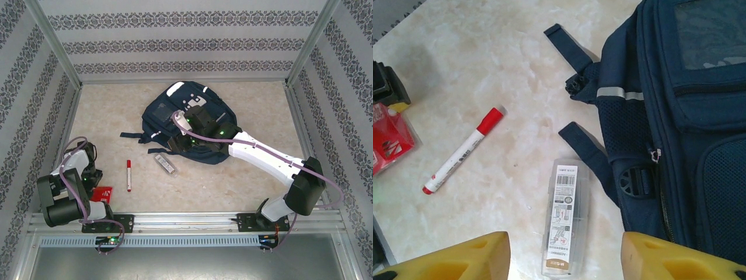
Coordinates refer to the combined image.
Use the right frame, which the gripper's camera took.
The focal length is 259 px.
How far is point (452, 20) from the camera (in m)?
0.448
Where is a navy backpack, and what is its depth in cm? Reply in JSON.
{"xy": [709, 118], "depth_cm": 22.5}
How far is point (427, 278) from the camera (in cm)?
6.5
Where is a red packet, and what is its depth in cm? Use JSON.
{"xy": [383, 141], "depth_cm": 37.7}
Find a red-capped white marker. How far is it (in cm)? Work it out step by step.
Pixel: (462, 159)
Endpoints: (425, 193), (503, 106)
Apparent size = sqrt((503 - 425)^2 + (193 - 106)^2) = 117 px
Physical size: about 15.5 cm
Distance = focal length * physical size / apparent size = 259 * 15.5 / 117 = 34.3 cm
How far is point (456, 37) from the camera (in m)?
0.431
